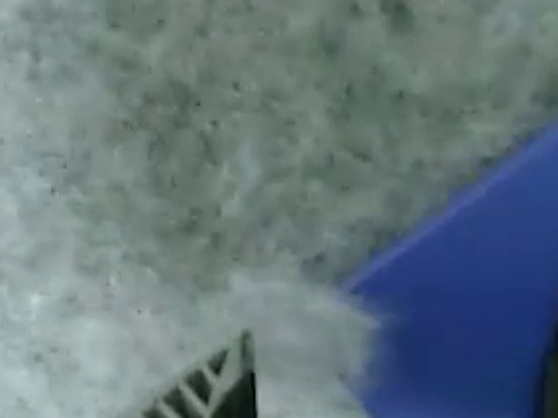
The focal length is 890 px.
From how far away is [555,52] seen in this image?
0.111m

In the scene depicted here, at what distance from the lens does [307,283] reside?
0.124 metres

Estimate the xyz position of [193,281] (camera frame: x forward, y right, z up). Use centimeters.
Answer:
(13.0, -1.2, -1.1)

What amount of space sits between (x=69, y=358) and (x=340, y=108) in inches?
2.26

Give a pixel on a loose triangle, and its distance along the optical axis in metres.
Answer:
[480,318], 0.113 metres

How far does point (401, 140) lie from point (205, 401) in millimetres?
42

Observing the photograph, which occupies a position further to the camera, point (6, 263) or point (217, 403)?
point (6, 263)

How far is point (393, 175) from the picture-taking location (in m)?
0.119

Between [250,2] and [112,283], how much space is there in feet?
0.151

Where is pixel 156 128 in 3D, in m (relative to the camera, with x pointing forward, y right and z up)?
(0.126, -0.017, 0.011)

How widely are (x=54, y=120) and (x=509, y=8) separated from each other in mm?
65

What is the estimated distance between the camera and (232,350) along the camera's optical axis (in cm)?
11.6

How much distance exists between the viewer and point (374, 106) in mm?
118

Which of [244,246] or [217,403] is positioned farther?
[244,246]

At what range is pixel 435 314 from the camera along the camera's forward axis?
0.115 metres

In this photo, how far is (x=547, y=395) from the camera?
107 millimetres

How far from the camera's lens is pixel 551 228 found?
0.110 meters

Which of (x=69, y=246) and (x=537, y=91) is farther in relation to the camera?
(x=69, y=246)
